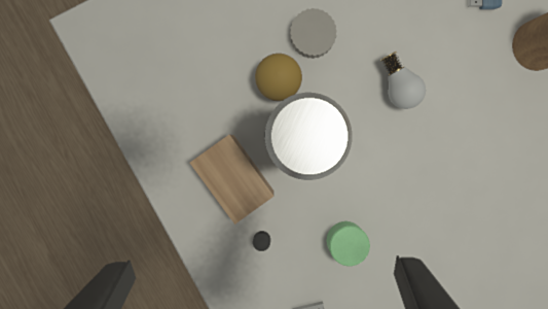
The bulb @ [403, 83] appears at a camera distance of 30.7 centimetres.
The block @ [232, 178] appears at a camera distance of 30.7 centimetres.
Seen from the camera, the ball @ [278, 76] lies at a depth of 29.5 centimetres.
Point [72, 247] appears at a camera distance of 116.1 centimetres.
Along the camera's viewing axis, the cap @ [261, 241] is 33.3 centimetres out.
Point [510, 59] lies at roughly 33.5 centimetres from the camera.
